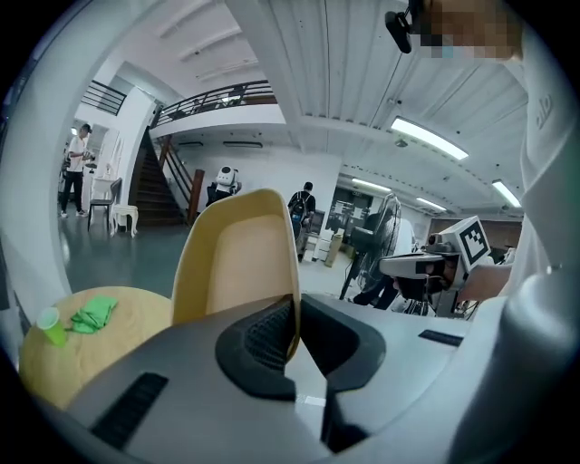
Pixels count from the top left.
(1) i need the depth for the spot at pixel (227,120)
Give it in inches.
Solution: 92.9 inches.
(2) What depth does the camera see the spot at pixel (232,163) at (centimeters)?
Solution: 380.6 centimeters.
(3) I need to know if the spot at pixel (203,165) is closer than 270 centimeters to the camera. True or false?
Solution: False.
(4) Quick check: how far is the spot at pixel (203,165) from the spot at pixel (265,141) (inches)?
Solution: 93.8 inches.
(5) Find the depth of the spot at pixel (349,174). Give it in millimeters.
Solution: 3966 millimeters.
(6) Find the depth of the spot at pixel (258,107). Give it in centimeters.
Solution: 219.7 centimeters.
